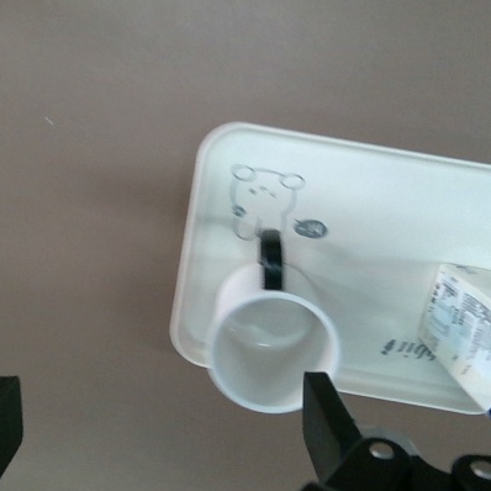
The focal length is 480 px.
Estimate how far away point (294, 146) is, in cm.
39.3
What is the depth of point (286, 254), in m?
0.413
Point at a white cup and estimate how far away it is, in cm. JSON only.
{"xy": [272, 334], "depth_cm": 42.7}
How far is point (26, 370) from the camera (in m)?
0.454
